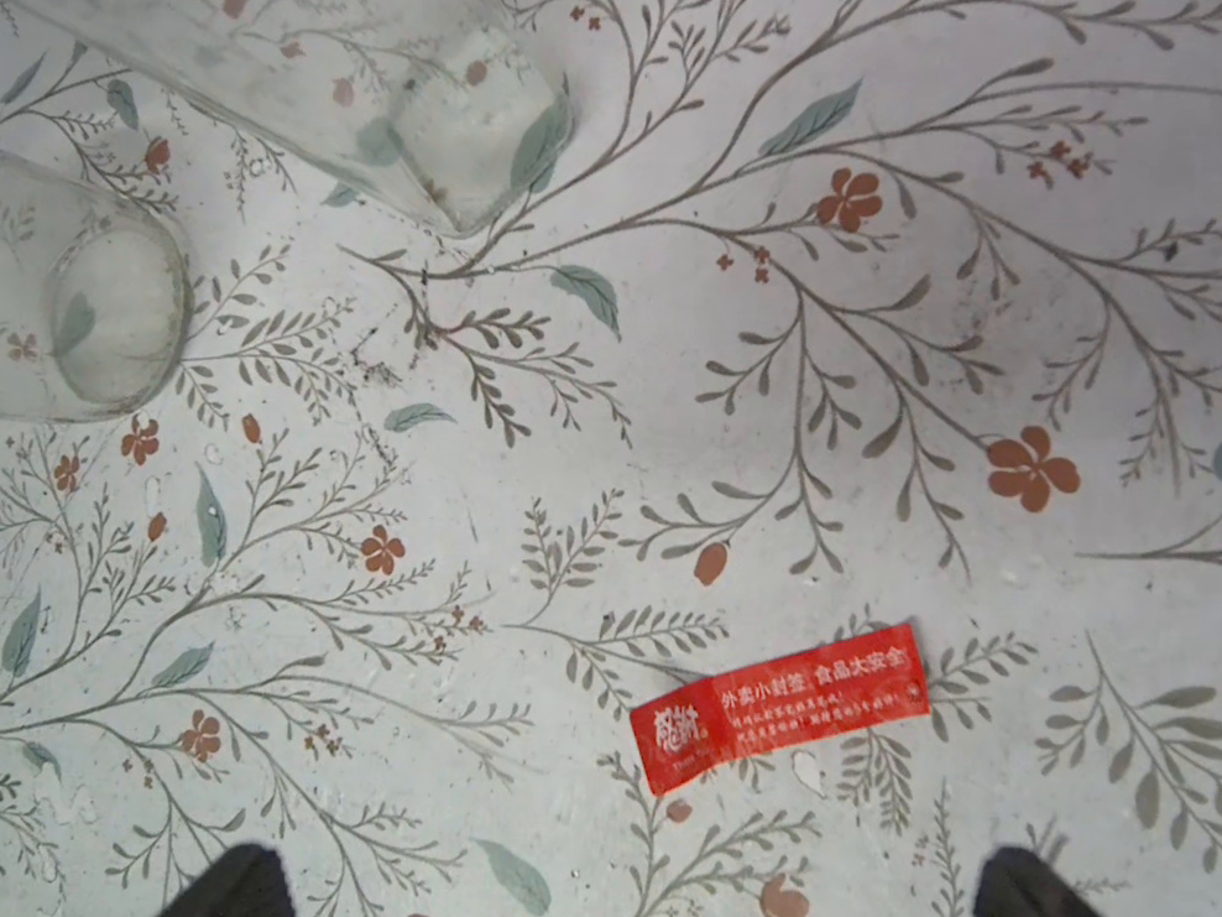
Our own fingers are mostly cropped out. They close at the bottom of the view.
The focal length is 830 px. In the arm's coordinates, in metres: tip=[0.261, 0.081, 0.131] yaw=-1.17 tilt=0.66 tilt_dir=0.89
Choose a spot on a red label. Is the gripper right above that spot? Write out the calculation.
Red label: pixel (842, 687)
Going straight down, the gripper lands at: (802, 697)
Offset right in the image ≈ 0.010 m
Offset up in the image ≈ 0.003 m
Image right, in the arm's axes = (cos(yaw), sin(yaw)) = (cos(-1.17), sin(-1.17)) = (0.390, -0.921)
Image up, in the arm's axes = (-sin(yaw), cos(yaw)) = (0.921, 0.390)
Move = offset right * image right + offset up * image up = 0.010 * (0.390, -0.921) + 0.003 * (0.921, 0.390) = (0.007, -0.008) m
New position = tip + move = (0.261, 0.081) + (0.007, -0.008) = (0.268, 0.073) m
Distance to move = sqrt(0.007^2 + (-0.008)^2) = 0.011 m
Lined up (within 0.02 m)? 0.011 < 0.02, so yes
